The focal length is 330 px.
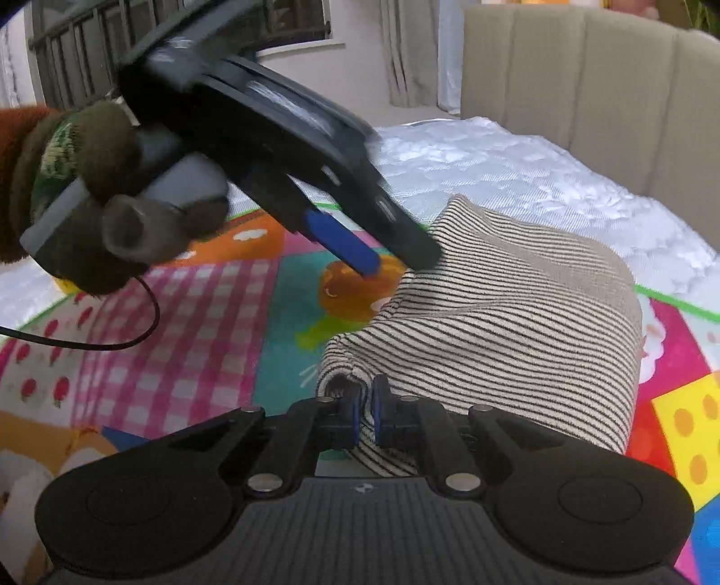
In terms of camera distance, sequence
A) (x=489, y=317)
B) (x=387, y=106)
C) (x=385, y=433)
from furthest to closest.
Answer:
(x=387, y=106) → (x=489, y=317) → (x=385, y=433)

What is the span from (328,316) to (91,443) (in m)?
0.21

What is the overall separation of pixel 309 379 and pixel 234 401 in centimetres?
5.3

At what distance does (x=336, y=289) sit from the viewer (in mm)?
270

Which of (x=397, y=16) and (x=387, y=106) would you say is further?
(x=387, y=106)

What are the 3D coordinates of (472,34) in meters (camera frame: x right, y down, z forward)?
(0.256, -0.631, 0.565)

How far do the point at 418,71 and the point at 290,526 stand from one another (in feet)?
5.36

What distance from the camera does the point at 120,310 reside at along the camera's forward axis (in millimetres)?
269

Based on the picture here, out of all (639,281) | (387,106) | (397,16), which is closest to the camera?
(639,281)

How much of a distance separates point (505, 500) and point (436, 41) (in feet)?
5.21

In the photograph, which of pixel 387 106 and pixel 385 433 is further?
pixel 387 106

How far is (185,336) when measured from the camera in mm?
244

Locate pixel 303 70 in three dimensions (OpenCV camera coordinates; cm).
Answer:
(-25.2, -99.7, 116.9)

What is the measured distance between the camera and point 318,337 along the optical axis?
239 millimetres

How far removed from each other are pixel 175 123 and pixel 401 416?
14.4cm

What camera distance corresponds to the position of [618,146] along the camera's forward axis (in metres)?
0.39

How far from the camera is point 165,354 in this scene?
23.0 cm

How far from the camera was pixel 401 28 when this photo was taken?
107.7 centimetres

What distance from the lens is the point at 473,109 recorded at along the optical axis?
681mm

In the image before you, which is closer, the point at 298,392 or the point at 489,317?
the point at 489,317

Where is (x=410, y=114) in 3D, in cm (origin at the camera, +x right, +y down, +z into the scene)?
(20.2, -80.1, 124.5)

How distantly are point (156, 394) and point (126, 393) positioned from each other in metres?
0.03

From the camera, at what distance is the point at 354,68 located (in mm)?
1227
